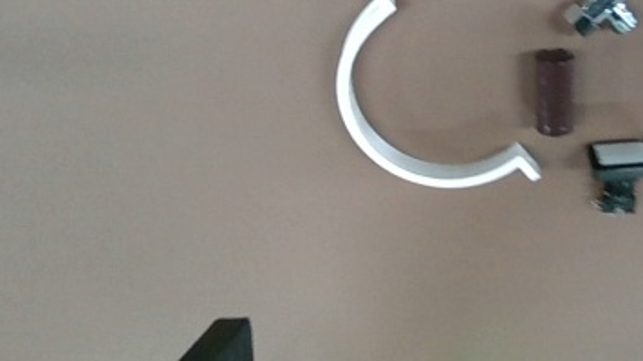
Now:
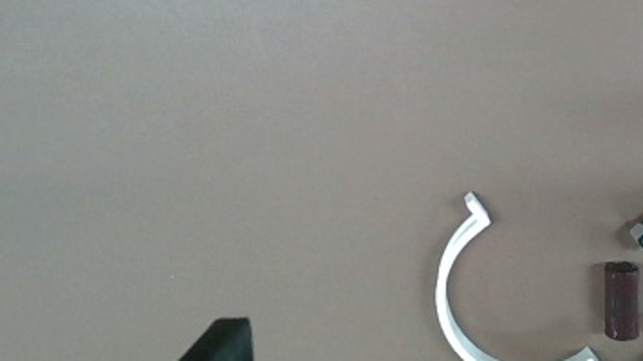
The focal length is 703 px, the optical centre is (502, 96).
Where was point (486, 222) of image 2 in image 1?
[391, 9]
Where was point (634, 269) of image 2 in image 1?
[570, 57]
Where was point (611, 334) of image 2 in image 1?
[543, 130]
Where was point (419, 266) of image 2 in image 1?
[318, 59]
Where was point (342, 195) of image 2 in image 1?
out of view
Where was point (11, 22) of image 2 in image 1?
out of view
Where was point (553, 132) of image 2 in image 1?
out of view
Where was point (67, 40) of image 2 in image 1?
out of view
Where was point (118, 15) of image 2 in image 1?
out of view
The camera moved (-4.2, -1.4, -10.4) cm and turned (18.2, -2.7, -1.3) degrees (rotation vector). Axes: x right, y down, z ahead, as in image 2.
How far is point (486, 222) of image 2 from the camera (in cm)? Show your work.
In image 1: (391, 9)
Lens distortion: small
With the camera's turn undone = (391, 9) rotated by (-18.2, 2.7, 1.3) degrees = (423, 232)
Shift in x = 423 - 486 = -63 px
Pixels from centre = 423 - 502 = -79 px
Depth = (focal length * move right - pixels from centre * move ahead) / shift = (703 * (-4.2) - (-79) * (-10.4)) / (-63) = (-2952.6 - 821.6) / (-63) = -3774.2 / (-63) = 59.9 cm
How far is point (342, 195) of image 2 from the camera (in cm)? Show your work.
In image 1: out of view, so can't triangulate
Depth by eye: about 60.0 cm
